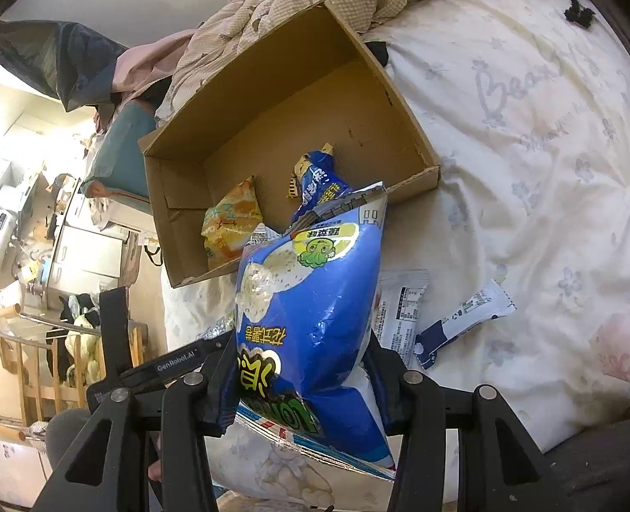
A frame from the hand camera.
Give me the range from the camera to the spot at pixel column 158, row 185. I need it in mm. Somewhere near 274 millimeters.
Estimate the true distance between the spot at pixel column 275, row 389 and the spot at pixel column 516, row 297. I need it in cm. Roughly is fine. Roughly 18 centimeters in a straight line.
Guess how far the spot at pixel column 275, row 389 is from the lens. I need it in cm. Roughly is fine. Maybe 7 centimeters.
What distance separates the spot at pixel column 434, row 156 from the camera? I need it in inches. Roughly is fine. Somewhere near 5 inches.
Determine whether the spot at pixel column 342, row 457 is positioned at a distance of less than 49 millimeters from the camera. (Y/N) N
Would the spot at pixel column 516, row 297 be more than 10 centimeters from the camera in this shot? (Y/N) Y
